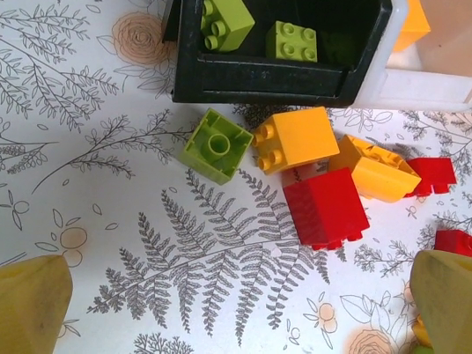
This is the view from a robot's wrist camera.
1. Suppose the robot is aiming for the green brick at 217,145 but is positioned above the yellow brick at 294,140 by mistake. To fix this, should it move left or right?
left
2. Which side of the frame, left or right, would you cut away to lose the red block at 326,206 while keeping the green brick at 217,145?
right
